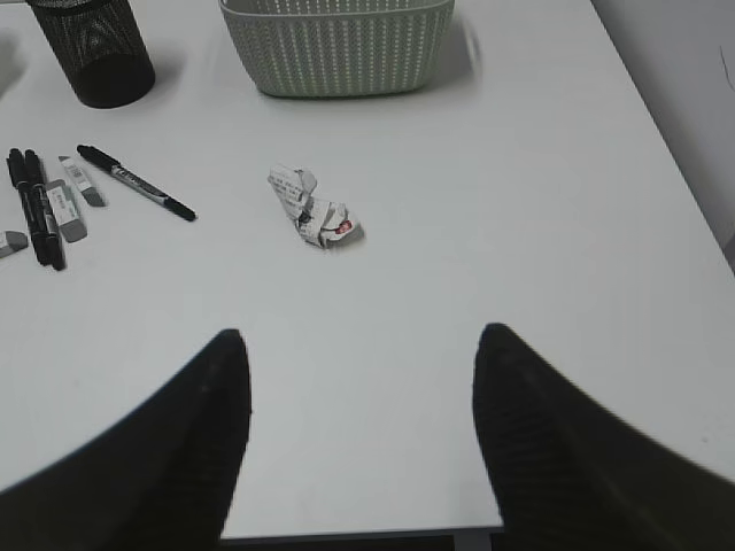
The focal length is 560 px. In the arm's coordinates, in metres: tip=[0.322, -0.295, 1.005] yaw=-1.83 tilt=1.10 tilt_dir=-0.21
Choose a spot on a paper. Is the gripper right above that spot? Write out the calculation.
Paper: pixel (311, 209)
Spot straight below the gripper: below the image
Error right in the image ≈ -0.052 m
Error up in the image ≈ 0.234 m
Image right, in the arm's axes = (cos(yaw), sin(yaw)) = (cos(-1.83), sin(-1.83)) = (-0.256, -0.967)
Image up, in the arm's axes = (-sin(yaw), cos(yaw)) = (0.967, -0.256)
Move = error right × image right + error up × image up = -0.052 × (-0.256, -0.967) + 0.234 × (0.967, -0.256) = (0.240, -0.010) m
Target = tip + move = (0.322, -0.295) + (0.240, -0.010) = (0.562, -0.305) m
Distance to move = √(0.240² + (-0.010)²) = 0.240 m
Lined up (within 0.02 m)? 0.240 ≥ 0.02, so no
